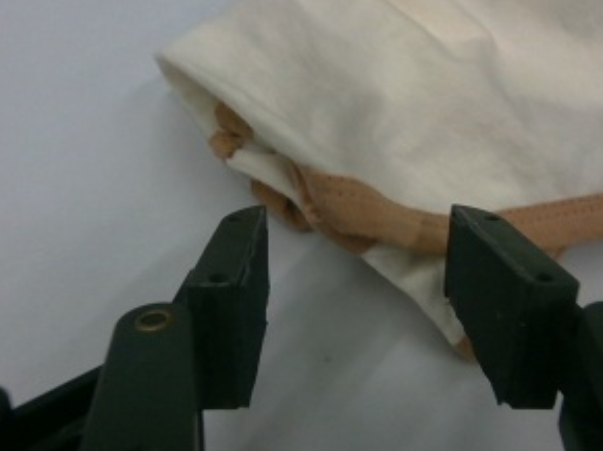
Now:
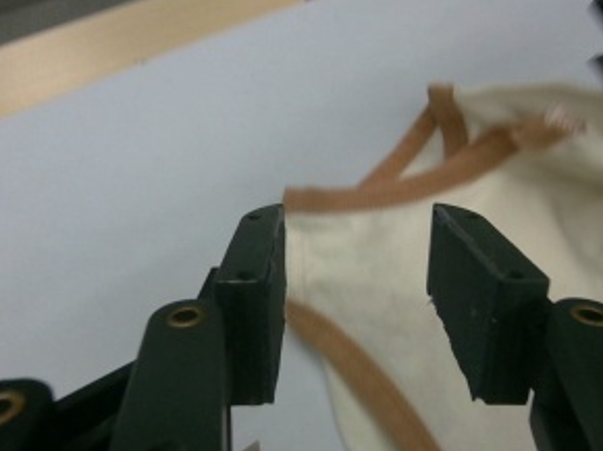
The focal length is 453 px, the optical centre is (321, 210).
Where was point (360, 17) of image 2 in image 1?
out of view
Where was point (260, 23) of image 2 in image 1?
out of view
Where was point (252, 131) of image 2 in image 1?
out of view
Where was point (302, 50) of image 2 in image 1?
out of view
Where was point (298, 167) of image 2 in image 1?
out of view
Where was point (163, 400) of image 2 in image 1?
on the gripper
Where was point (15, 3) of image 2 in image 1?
out of view
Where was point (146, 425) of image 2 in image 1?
on the gripper
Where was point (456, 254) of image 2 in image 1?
on the gripper
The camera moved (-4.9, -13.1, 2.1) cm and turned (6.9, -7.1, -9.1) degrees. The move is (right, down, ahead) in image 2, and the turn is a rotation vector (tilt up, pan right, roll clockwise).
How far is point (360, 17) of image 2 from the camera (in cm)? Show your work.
Match in image 1: out of view, so can't triangulate
Depth by eye ~ 29.3 cm
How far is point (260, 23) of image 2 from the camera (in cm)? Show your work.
Match in image 1: out of view, so can't triangulate
Depth by eye ~ 28.9 cm
